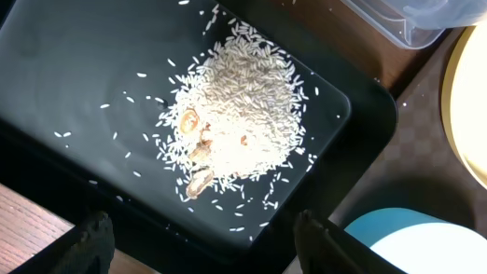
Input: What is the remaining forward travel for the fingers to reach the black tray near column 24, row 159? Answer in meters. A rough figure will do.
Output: 0.11
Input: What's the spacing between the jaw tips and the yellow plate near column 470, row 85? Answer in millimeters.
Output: 251
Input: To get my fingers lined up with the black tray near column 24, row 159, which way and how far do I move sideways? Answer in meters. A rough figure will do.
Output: left: 0.13
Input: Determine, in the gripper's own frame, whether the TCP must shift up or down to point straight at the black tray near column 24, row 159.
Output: down
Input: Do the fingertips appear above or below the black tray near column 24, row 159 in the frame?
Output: below
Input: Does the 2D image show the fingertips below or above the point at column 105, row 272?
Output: above
